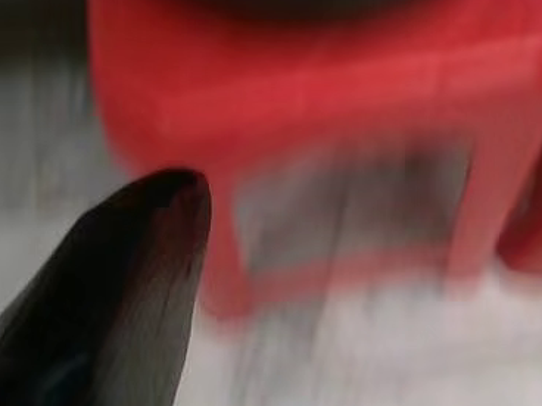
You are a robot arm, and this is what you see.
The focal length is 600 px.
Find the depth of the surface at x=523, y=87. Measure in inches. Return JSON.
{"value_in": 12.2}
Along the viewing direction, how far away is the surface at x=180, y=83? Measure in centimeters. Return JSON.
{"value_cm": 30.3}
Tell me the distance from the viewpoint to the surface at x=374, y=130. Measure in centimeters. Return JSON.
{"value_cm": 33.2}
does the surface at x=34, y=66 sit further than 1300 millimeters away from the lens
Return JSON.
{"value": false}
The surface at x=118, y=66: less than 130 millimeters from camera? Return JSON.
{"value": false}
